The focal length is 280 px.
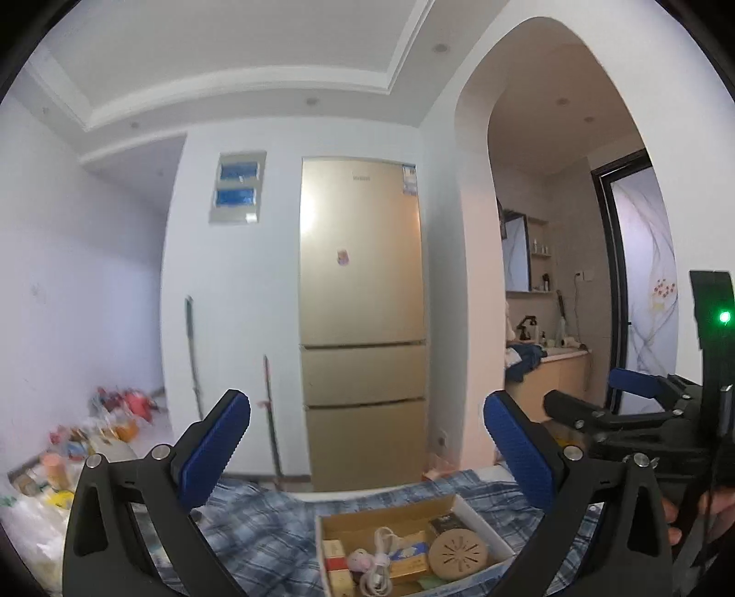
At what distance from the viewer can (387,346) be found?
1.132m

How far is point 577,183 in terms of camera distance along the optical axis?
63.73 inches

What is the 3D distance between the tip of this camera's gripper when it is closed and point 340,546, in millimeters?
293

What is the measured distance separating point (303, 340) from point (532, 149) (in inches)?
81.79

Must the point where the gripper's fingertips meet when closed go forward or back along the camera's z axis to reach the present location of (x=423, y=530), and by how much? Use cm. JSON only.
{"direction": "forward", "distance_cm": 21.4}

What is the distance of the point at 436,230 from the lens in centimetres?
159.8

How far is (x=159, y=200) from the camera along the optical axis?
8.113 feet

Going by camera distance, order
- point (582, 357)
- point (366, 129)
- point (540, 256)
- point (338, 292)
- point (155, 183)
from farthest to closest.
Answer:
point (155, 183) → point (540, 256) → point (366, 129) → point (582, 357) → point (338, 292)

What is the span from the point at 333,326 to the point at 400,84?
1488 millimetres

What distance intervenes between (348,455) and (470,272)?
39.87 inches

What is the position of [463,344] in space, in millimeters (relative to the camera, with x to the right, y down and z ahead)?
(477, 172, 1336)

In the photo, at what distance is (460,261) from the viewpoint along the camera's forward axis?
1.352 m

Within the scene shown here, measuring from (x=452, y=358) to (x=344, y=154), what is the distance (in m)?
1.425

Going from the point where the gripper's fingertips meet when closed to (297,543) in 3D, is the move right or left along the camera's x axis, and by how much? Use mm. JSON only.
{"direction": "left", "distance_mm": 105}

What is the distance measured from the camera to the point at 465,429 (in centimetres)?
128.3

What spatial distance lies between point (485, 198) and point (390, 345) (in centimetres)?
93.4

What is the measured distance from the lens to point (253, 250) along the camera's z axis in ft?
4.978

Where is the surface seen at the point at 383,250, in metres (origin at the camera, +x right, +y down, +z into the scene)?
(0.067, -0.243, 1.140)

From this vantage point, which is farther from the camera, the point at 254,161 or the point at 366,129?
the point at 366,129

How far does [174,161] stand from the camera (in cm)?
178.1

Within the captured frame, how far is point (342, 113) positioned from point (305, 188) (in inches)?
39.21

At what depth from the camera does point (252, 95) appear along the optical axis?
1295 millimetres

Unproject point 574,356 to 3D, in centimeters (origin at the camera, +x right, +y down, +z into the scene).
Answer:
(130.5, 29.1, 140.9)

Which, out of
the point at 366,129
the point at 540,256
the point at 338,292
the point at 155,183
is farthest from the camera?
the point at 155,183

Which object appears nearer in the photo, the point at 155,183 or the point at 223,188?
the point at 223,188

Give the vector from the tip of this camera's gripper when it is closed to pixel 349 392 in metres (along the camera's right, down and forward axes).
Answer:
(-0.070, 0.295, 0.967)

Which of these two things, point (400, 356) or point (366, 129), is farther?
point (366, 129)
